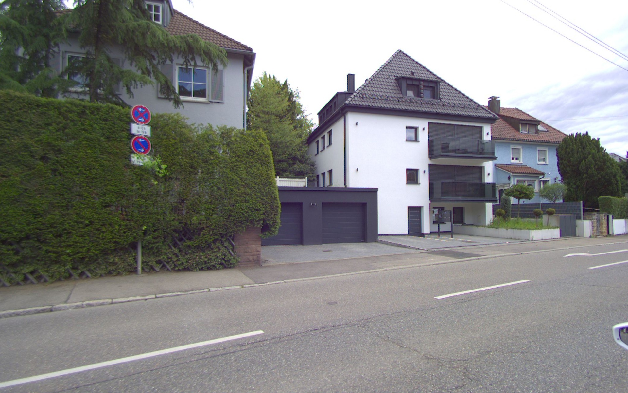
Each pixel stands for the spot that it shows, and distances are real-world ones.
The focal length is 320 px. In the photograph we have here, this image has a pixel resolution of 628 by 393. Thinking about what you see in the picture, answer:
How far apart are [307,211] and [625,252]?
476 inches

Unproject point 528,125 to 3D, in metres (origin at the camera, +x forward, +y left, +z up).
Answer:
(30.54, -20.08, 6.70)

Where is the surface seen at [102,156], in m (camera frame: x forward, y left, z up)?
(6.75, 4.48, 0.86)

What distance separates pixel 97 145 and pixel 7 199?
1.77 meters

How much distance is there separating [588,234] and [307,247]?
16714 millimetres

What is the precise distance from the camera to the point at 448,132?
70.2 ft

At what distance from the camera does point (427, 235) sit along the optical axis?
17689mm

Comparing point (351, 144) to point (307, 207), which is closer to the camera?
point (307, 207)

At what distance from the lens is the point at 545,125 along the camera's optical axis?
32.5m

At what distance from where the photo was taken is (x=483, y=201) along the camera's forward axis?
21881mm

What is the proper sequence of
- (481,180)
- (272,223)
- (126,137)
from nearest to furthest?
(126,137) → (272,223) → (481,180)

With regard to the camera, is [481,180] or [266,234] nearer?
[266,234]

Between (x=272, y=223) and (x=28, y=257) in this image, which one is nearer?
(x=28, y=257)

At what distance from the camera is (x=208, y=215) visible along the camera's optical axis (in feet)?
25.7

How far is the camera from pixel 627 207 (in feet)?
73.7

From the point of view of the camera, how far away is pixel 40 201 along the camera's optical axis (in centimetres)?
621

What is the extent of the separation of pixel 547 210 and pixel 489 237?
4868mm

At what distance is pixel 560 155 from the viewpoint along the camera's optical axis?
25.6m

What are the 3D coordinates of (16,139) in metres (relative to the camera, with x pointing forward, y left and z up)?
(6.11, 5.69, 1.08)

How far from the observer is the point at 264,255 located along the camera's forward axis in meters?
10.8

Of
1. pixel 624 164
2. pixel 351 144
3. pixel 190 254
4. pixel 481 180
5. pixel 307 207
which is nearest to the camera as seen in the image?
pixel 190 254

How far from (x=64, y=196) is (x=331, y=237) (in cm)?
1169

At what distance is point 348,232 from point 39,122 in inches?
507
